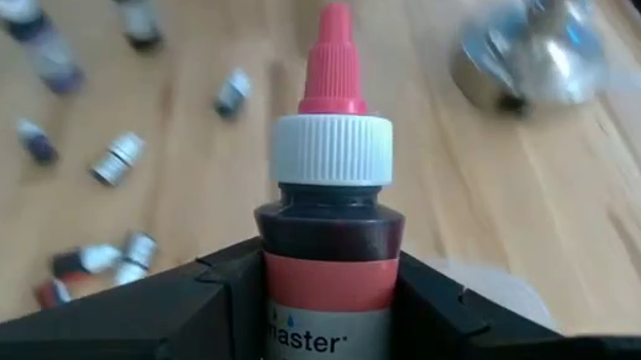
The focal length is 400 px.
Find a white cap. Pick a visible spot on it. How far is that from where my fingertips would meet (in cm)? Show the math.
Where the fingertips would meet: at (323, 254), depth ≈ 10.9 cm
White cap: at (331, 149), depth ≈ 8.2 cm
Forward = object depth − fingertip depth = 8.2 − 10.9 = -2.7 cm
Right of the fingertips ≈ -0.1 cm
Down from the fingertips ≈ -2.6 cm
Distance = √(forward² + right² + down²) = √((-2.7)² + (-0.1)² + (-2.6)²) = 3.7 cm
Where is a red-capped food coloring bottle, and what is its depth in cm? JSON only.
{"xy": [331, 233], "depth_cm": 7.6}
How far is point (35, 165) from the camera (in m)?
0.344
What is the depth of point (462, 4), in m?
0.443
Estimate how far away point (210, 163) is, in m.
0.341
